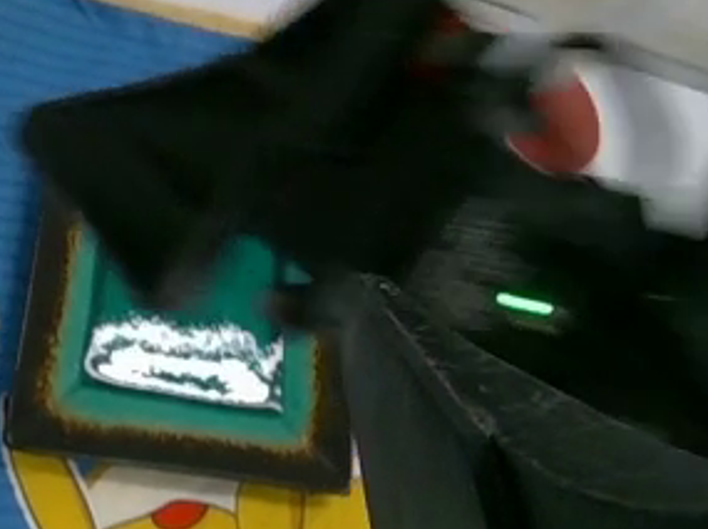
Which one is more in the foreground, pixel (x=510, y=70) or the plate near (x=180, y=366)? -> Pixel (x=510, y=70).
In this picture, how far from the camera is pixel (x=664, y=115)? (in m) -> Approximately 0.877 meters.
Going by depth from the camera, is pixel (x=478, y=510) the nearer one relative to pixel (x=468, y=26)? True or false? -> True.
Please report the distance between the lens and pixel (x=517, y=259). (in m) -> Approximately 0.244 meters.
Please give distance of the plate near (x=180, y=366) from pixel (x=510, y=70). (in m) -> Approximately 0.366 meters.
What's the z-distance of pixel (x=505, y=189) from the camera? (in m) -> Approximately 0.248 meters.
